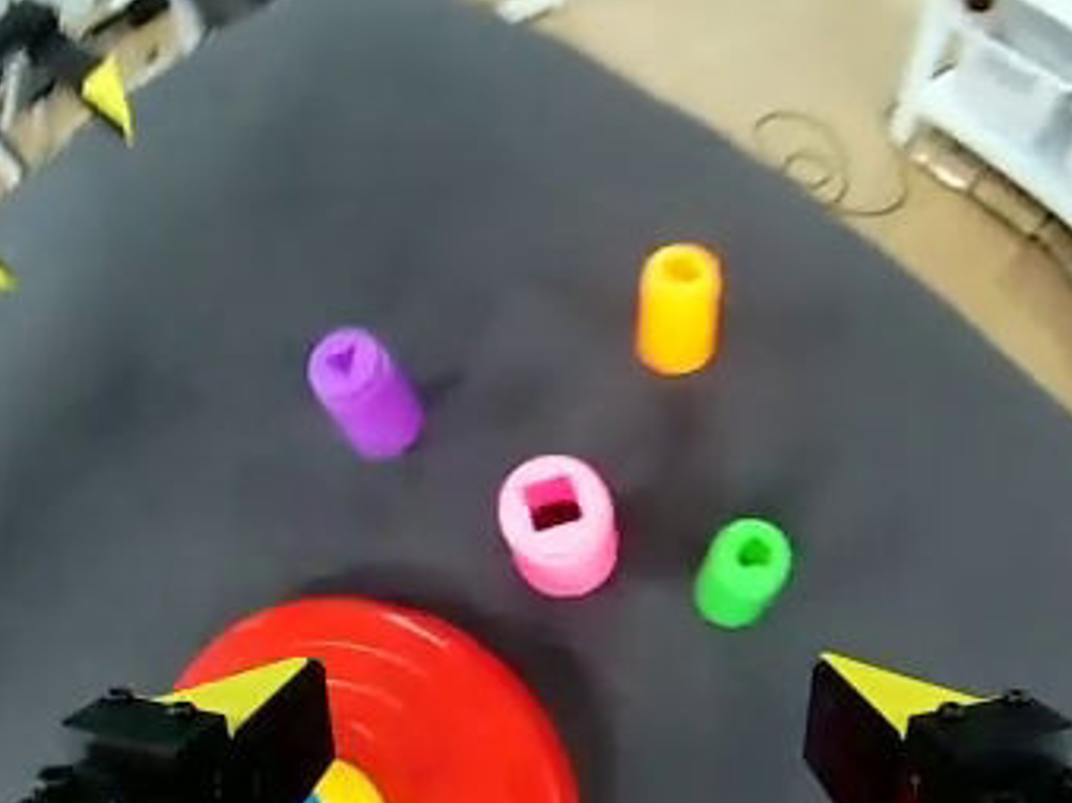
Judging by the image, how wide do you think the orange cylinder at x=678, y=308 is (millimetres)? Approximately 33mm.
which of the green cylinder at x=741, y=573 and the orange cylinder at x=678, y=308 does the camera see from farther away That would be the orange cylinder.
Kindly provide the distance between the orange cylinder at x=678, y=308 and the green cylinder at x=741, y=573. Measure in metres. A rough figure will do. Close to 0.11m.
